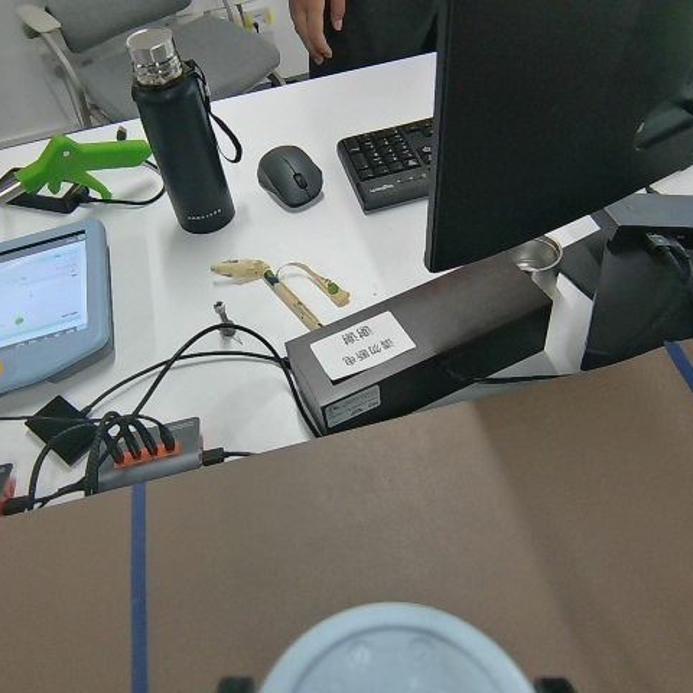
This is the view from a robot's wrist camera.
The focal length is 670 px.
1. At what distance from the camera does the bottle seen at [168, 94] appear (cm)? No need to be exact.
68 cm
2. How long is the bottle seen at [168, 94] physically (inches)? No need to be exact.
9 in
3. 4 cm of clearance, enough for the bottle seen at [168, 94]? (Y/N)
N
